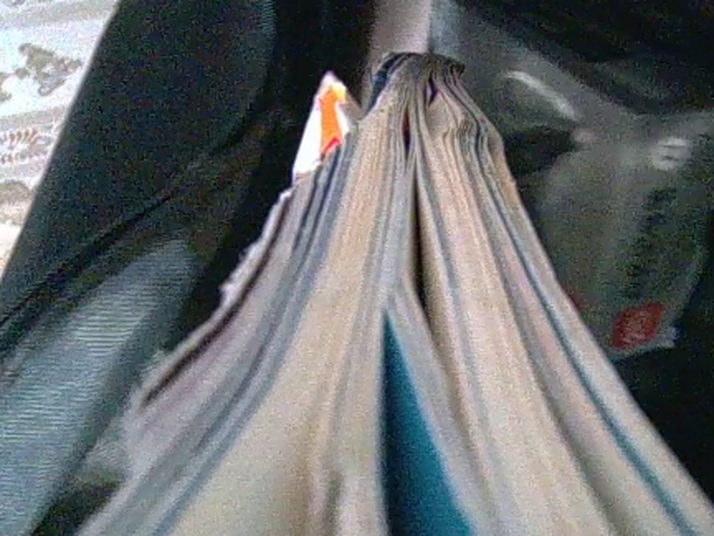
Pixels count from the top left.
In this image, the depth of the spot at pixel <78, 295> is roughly 17.7 centimeters.
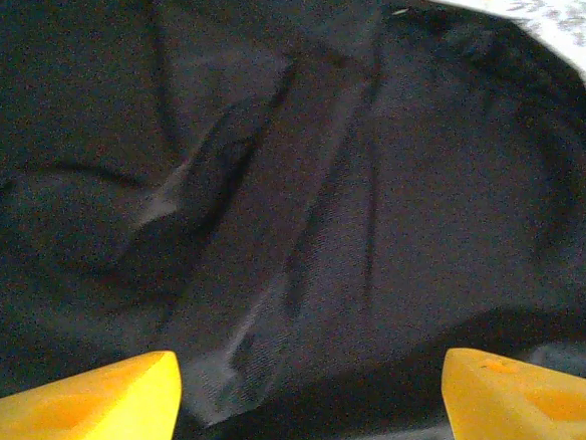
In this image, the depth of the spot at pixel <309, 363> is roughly 19.8 centimeters.
